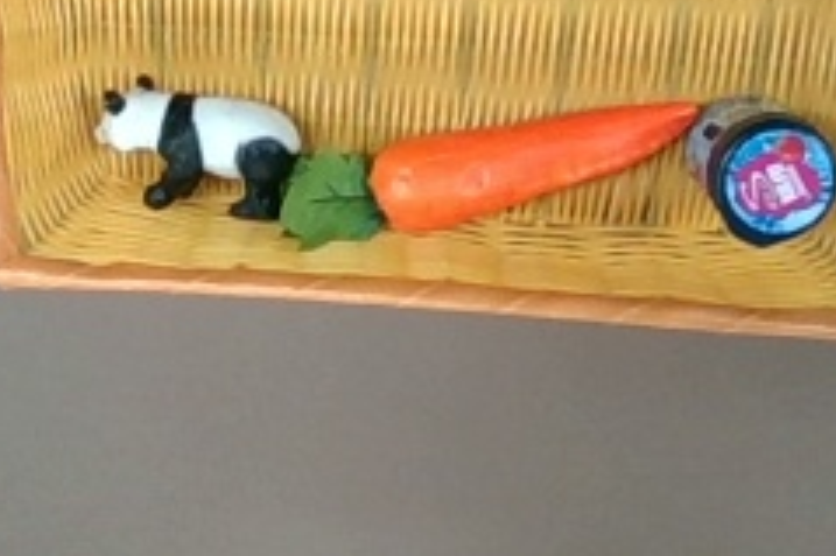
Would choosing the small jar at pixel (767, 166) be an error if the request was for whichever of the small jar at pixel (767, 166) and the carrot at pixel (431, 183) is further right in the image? no
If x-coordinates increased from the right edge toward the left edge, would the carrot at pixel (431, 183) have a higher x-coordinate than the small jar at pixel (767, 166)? yes
